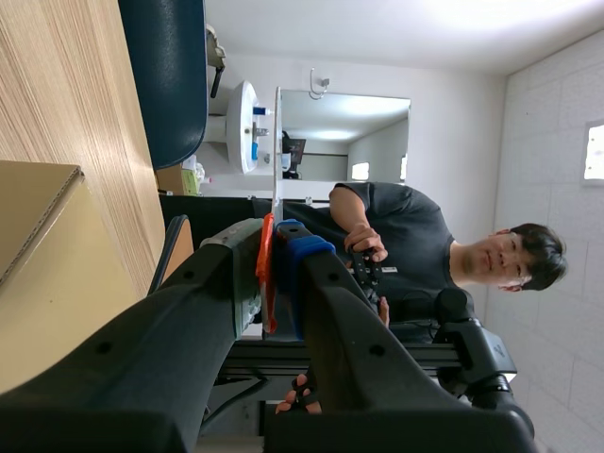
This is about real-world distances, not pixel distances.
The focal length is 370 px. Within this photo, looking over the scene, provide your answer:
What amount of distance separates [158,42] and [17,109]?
0.27m

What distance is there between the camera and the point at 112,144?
41.3cm

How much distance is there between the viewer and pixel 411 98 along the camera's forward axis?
268.4 centimetres

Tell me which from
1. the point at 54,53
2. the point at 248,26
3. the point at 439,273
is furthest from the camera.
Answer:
the point at 248,26

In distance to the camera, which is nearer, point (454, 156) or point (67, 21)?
point (67, 21)

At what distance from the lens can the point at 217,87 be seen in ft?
8.12

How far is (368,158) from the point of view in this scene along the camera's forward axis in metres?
3.14

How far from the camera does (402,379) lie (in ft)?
0.20

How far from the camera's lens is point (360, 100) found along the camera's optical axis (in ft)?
8.76

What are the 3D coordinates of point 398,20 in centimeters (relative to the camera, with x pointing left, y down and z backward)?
(-50.2, -112.6, -201.8)

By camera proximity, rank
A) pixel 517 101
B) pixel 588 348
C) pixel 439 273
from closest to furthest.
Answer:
pixel 439 273 → pixel 588 348 → pixel 517 101

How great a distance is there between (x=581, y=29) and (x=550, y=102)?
42.2 centimetres

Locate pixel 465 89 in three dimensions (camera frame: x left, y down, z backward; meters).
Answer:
(-1.161, -0.993, -2.691)

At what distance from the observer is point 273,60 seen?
2.61 metres

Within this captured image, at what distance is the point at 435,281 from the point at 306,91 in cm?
193.2

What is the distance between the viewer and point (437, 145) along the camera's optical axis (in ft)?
8.96

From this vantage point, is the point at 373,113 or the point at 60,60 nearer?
the point at 60,60

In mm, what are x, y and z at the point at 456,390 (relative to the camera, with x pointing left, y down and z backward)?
(-345, 386, -851)

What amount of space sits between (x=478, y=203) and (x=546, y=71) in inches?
38.08

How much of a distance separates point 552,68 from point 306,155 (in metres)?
1.75

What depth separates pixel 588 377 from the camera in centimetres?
192.2

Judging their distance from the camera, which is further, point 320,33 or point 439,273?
point 320,33

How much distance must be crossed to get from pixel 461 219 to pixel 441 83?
1.01 metres
